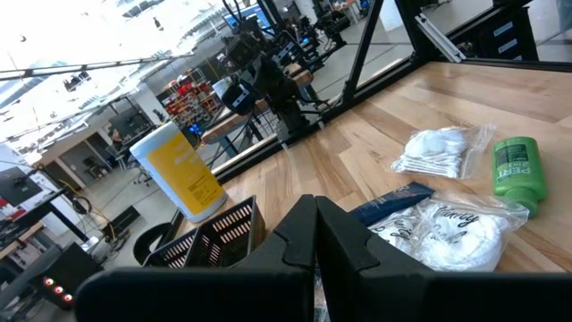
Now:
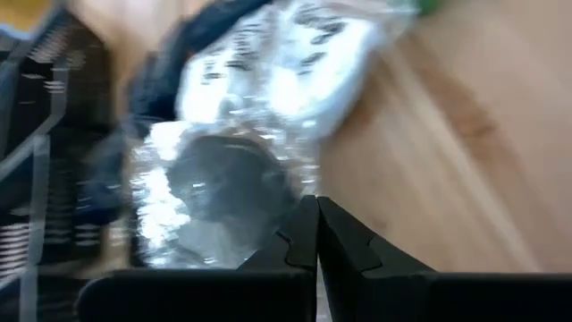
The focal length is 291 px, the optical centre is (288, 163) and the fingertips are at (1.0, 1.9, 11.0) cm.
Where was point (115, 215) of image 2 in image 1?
out of view
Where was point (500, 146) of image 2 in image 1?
out of view
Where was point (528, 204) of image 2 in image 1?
out of view
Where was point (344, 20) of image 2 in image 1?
[478, 215]
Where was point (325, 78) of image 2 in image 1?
[472, 245]
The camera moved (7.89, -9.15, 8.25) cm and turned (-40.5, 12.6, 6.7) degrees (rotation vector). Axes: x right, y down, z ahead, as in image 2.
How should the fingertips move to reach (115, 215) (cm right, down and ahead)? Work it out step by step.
Match in image 1: out of view, so can't triangulate
Depth by eye: about 24.9 cm
Right of the camera = (x - centre x) * depth / focal length = (115 - 288) * 24.9 / 291 = -14.8 cm
Down from the camera = (y - centre y) * depth / focal length = (215 - 163) * 24.9 / 291 = 4.4 cm
Offset = (right, down, depth) - fingertips = (-14.8, 4.4, 24.9) - (1.0, 1.9, 11.0) = (-15.8, 2.5, 13.9) cm
Would closing now pinch that exact spot? no
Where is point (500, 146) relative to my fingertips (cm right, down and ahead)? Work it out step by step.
Match in image 1: out of view, so can't triangulate
Depth by eye: about 13.9 cm
Right of the camera: about 10.3 cm
Down from the camera: about -0.9 cm
Offset = (right, down, depth) - fingertips = (10.3, -0.9, 13.9) - (1.0, 1.9, 11.0) = (9.3, -2.8, 2.9) cm
Would closing now pinch that exact spot? no
